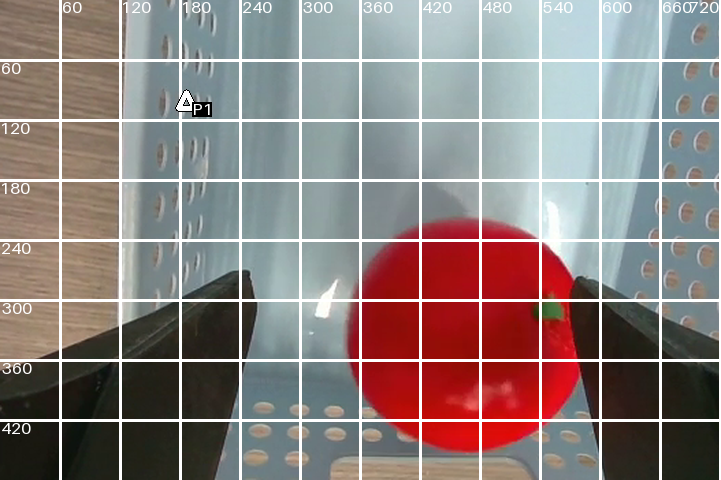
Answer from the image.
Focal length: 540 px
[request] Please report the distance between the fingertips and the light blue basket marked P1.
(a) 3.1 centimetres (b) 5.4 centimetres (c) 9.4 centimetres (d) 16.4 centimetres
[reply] c
